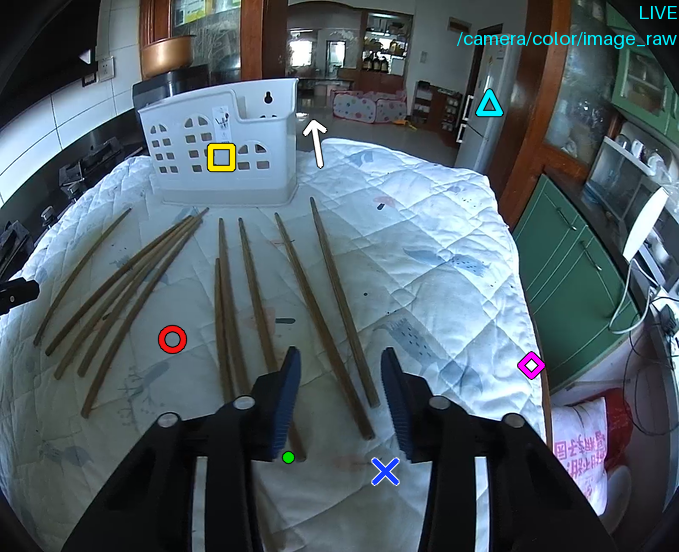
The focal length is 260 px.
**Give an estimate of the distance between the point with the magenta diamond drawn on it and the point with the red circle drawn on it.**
29.2 cm

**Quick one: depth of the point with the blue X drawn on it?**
The point with the blue X drawn on it sits about 12.5 cm away.

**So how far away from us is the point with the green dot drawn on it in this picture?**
12.8 cm or so.

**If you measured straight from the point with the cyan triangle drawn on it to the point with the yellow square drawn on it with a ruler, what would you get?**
Estimated: 186.2 cm.

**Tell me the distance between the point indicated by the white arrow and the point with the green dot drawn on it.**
About 377.9 cm apart.

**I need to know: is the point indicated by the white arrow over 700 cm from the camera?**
No

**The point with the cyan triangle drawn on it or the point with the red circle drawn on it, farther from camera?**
The farther one is the point with the cyan triangle drawn on it.

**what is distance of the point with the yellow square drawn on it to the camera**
23.6 cm from the camera.

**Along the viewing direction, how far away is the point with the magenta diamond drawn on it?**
It's roughly 16.9 cm from the lens.

